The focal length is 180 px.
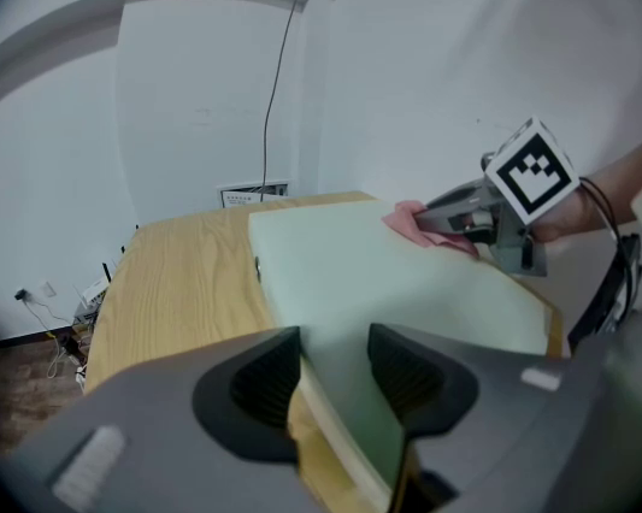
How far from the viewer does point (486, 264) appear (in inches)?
7.14

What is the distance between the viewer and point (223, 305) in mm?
198

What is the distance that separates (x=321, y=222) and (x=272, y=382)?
0.194 m

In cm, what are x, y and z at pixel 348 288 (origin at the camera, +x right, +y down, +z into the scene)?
(2.0, 2.4, 13.3)

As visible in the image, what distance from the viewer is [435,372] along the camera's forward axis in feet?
0.167

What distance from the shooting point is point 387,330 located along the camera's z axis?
3.54 inches

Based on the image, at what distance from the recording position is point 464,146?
25.9 centimetres

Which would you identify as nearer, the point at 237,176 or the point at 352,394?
the point at 352,394

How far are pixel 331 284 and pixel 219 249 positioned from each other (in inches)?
8.70

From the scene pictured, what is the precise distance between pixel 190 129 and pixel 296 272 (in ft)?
2.268

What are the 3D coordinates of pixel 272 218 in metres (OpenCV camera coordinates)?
(-0.064, -0.050, 0.234)

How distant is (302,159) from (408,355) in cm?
78.0

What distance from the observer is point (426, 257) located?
0.619 ft

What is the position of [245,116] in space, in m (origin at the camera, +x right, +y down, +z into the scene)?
(-0.284, -0.502, 0.522)

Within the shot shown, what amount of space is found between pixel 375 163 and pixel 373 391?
21.11 inches

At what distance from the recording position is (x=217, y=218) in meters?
0.349

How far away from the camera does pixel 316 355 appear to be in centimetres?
10.6

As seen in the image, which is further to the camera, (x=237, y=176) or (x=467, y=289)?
(x=237, y=176)

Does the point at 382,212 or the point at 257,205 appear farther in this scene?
the point at 257,205

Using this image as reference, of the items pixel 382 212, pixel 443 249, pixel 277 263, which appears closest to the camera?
pixel 277 263

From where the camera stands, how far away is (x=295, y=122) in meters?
0.603

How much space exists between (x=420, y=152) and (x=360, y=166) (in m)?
0.215

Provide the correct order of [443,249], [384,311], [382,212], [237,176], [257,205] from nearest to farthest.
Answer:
[384,311], [443,249], [382,212], [257,205], [237,176]
